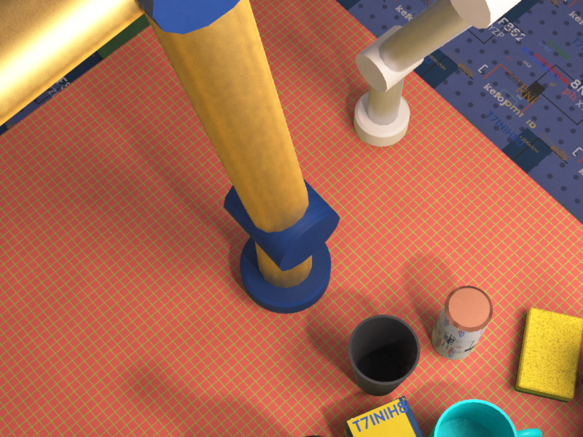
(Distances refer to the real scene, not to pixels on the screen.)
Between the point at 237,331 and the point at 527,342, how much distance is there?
350mm

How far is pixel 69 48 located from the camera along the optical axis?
0.524 meters

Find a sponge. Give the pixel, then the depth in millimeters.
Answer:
(549, 355), 1166 millimeters

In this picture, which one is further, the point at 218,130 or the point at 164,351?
the point at 164,351

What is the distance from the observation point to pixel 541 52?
2.340m

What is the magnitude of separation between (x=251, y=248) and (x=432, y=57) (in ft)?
4.136

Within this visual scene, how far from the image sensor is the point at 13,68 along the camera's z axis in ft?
1.674

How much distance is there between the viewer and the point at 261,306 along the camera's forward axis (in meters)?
1.214

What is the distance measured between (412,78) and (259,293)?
378 mm

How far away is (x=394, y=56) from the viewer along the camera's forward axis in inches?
43.26

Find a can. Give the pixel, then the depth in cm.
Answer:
(461, 322), 107.2 cm

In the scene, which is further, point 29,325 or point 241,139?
point 29,325

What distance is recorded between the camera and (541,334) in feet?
3.857

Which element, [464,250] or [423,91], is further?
[423,91]

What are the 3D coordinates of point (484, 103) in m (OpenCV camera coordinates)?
(0.449, -0.269, 2.292)

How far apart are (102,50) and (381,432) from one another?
4.823ft

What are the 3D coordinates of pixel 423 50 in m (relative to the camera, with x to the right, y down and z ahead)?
(0.140, -0.179, 1.046)

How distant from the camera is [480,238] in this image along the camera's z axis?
125.2cm

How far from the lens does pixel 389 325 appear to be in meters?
1.114
